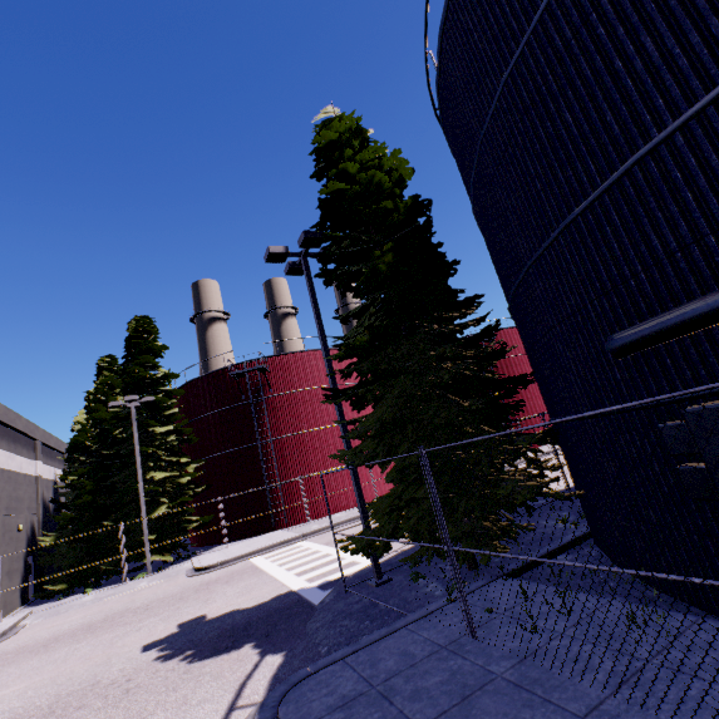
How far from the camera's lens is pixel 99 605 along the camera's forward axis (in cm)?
1886

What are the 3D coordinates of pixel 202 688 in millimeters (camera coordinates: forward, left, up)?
(7884, 2961, -6224)

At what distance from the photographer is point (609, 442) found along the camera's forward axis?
22.4ft

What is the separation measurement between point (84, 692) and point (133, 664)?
1062mm

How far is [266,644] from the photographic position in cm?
914

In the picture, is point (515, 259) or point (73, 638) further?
point (73, 638)

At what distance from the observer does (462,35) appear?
8345mm

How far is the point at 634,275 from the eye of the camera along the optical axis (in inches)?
218

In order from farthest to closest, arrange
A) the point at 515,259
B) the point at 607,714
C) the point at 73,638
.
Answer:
the point at 73,638
the point at 515,259
the point at 607,714

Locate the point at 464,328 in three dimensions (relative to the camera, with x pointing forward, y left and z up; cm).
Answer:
(1166, -311, 94)

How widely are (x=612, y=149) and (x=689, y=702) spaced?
21.4 feet

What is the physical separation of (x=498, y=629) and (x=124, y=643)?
37.3ft

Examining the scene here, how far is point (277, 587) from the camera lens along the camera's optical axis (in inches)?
535

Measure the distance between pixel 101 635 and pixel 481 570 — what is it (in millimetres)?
12684

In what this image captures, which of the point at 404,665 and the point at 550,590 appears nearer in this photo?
the point at 404,665

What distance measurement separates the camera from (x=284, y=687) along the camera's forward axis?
647 centimetres

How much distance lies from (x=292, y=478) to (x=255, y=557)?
23.7ft

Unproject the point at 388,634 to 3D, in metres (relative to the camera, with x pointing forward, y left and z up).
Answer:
(7.32, -0.53, -4.90)

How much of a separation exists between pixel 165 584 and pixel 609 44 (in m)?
24.5

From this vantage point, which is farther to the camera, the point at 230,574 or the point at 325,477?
the point at 325,477

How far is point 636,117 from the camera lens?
5063mm

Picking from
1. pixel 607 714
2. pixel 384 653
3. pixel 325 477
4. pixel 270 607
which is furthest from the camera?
pixel 325 477

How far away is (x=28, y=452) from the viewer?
90.7ft
